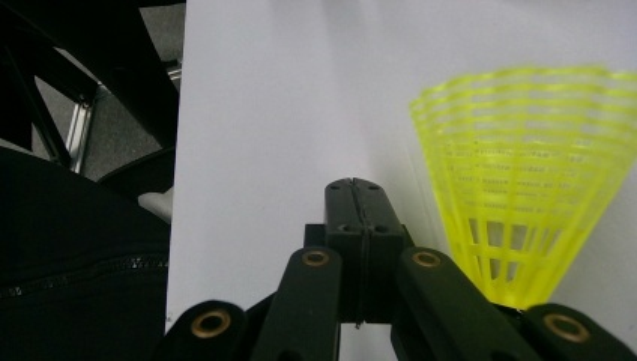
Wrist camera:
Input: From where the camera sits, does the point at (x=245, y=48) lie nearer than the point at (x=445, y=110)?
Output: No.
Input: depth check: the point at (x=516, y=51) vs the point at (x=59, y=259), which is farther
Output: The point at (x=59, y=259).
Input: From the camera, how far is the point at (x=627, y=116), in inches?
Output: Around 4.7 in.
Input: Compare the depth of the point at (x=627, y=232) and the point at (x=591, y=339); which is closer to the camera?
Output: The point at (x=591, y=339).
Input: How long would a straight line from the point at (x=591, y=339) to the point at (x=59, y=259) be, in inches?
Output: Around 10.0 in.
